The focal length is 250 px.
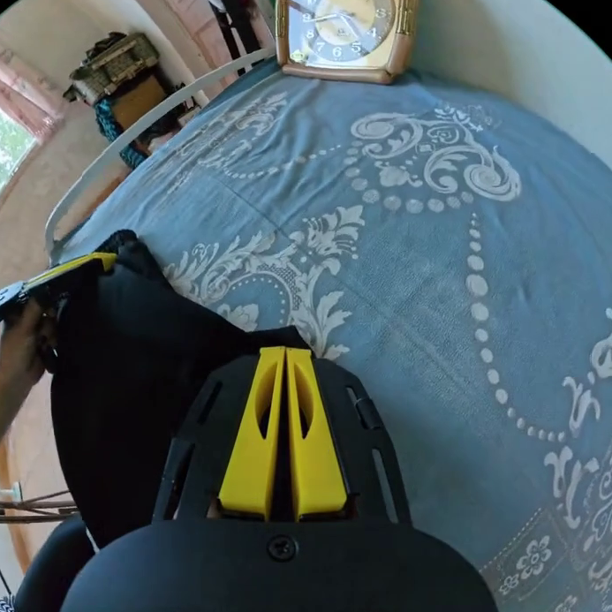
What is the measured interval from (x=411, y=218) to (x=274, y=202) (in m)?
0.184

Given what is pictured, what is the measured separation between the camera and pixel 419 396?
19.5 cm

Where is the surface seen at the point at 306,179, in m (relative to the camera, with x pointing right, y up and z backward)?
(0.003, 0.187, -0.351)

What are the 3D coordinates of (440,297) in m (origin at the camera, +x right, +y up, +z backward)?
(0.132, 0.013, -0.230)

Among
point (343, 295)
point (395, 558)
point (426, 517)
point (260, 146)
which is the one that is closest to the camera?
point (395, 558)

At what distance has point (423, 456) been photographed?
172 millimetres

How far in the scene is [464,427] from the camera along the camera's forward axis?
173 millimetres

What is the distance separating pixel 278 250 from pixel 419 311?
17.3 centimetres

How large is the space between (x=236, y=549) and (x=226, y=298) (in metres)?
0.276

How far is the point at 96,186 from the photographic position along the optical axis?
2.234 m

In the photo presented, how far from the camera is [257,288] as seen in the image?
0.284m

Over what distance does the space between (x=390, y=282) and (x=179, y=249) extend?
0.312 m

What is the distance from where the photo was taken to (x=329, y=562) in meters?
0.033

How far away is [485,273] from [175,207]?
503 millimetres

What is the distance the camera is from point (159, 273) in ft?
1.111

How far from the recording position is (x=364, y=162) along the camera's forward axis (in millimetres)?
343

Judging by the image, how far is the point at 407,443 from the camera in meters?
0.180

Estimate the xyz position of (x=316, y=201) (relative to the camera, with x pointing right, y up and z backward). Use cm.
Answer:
(1.5, 13.9, -32.4)

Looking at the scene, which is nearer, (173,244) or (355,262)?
(355,262)

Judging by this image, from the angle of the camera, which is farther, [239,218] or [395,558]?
[239,218]

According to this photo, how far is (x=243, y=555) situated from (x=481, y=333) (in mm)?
252

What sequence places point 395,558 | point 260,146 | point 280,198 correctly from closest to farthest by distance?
1. point 395,558
2. point 280,198
3. point 260,146

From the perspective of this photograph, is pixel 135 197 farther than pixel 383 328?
Yes
